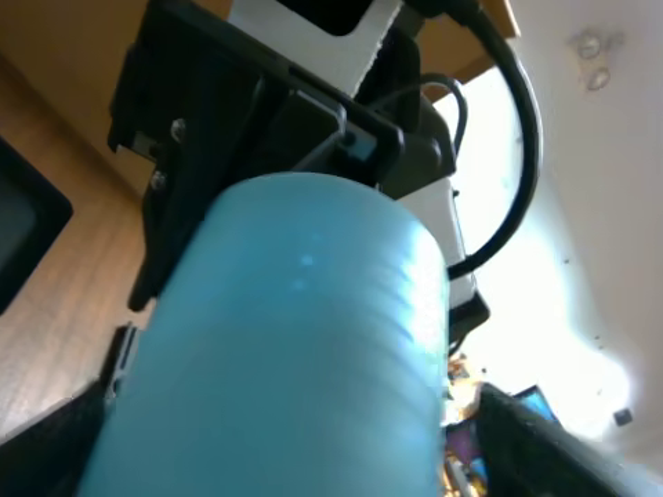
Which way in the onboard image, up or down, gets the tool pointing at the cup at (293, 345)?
Up
